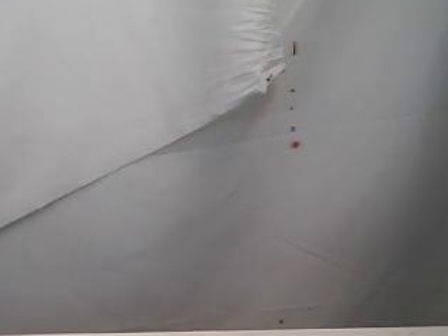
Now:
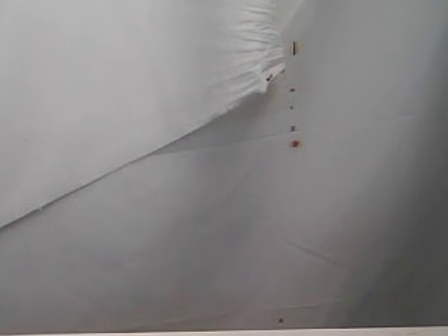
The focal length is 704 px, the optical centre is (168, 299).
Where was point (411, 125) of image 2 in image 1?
[411, 125]
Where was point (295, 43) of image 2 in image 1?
[295, 43]
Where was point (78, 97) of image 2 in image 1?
[77, 98]
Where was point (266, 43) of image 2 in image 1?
[266, 43]
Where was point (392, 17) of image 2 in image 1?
[392, 17]
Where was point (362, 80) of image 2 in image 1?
[362, 80]
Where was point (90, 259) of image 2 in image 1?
[90, 259]
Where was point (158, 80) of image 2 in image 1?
[157, 80]
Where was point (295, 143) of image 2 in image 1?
[295, 144]
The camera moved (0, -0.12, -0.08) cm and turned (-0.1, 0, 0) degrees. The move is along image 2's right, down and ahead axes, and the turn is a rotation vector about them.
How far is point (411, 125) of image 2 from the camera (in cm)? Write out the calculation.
Same point in image 1: (411, 125)
Lens distortion: small
Without the rotation = (411, 125) rotated by (0.1, 0, 0) degrees = (411, 124)
Disparity in y = 124 − 125 = -1 px, too small to triangulate
Depth ≈ 89.4 cm
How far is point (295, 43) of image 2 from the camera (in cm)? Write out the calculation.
Same point in image 1: (295, 43)
Lens distortion: small
Without the rotation = (295, 43) rotated by (0.1, 0, 0) degrees = (295, 42)
Disparity in y = 42 − 43 = -1 px, too small to triangulate
Depth ≈ 86.3 cm
